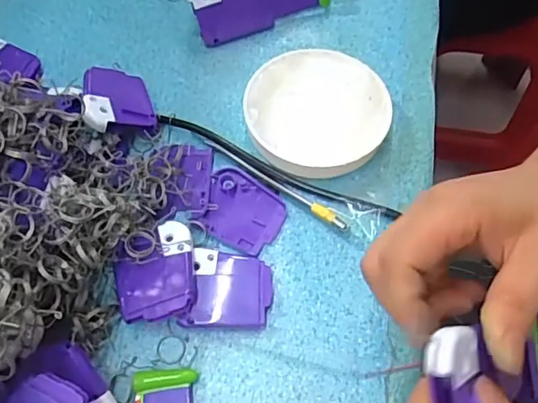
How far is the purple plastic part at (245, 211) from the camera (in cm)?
36.9
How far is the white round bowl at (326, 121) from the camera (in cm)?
39.8
